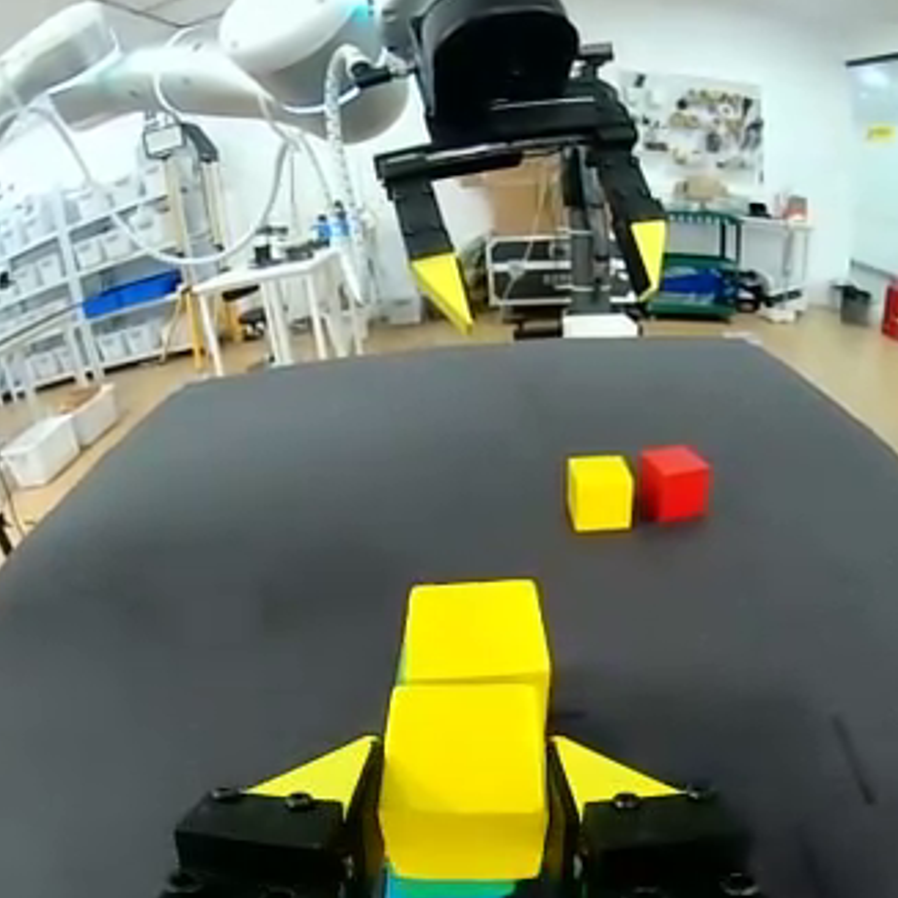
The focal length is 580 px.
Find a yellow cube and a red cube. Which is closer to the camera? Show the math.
Yellow cube: pixel (462, 748), depth ≈ 9.5 cm
Red cube: pixel (671, 473), depth ≈ 30.1 cm
Depths: 9.5 < 30.1
Closer to the camera: yellow cube
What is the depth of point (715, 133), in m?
3.373
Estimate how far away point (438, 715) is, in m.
0.103
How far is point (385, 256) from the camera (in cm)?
370.5
